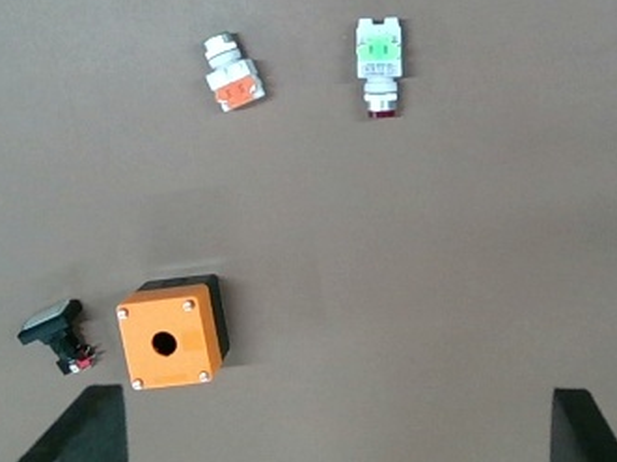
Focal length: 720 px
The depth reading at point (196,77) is 25.2 in.
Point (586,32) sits 22.9 in from the camera.
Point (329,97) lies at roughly 24.7 in from the camera.
